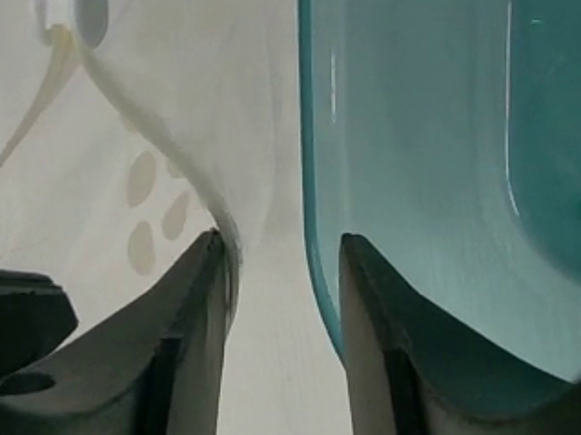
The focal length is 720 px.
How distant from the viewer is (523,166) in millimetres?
240

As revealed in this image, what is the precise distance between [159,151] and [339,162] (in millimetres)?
81

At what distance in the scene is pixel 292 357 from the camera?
312 mm

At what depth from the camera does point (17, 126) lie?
36.1 centimetres

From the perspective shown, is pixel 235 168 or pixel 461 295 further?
pixel 235 168

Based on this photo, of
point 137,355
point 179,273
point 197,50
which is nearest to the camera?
point 137,355

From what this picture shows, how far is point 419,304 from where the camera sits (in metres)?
0.104

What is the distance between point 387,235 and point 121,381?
0.205 metres

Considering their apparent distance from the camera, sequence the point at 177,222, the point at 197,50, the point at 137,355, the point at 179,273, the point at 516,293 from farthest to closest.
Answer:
the point at 177,222, the point at 197,50, the point at 516,293, the point at 179,273, the point at 137,355

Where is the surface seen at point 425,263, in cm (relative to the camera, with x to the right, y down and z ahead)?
(5.0, 1.7, 26.8)

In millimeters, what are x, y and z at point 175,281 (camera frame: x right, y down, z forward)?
(-18, 10, 115)

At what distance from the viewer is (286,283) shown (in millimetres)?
303

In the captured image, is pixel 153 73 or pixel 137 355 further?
pixel 153 73

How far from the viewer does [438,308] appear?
0.339 feet

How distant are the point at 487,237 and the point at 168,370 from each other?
191 mm

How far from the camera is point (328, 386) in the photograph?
1.007 ft

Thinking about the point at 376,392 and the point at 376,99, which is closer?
the point at 376,392

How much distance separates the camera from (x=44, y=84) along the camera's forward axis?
337 millimetres

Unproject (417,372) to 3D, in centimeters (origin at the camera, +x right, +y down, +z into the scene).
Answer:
(1.4, 1.7, 7.9)

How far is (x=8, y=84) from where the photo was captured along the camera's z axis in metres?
0.356

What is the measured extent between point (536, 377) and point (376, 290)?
0.036 m

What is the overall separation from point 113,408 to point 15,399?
0.044 ft

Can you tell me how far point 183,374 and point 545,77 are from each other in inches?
7.24
